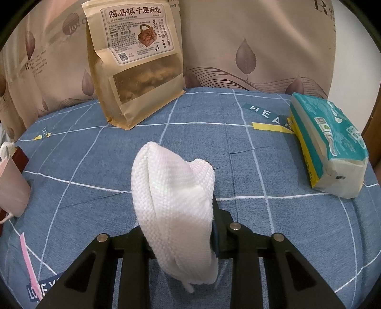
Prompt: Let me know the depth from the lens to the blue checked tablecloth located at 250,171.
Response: 15.4 centimetres, roughly.

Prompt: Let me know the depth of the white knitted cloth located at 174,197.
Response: 6.1 centimetres, roughly.

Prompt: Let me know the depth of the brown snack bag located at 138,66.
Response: 18.5 centimetres, roughly.

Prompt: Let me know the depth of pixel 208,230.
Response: 7.0 centimetres, roughly.

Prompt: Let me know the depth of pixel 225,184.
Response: 14.5 centimetres, roughly.

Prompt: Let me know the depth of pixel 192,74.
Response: 30.9 centimetres, roughly.

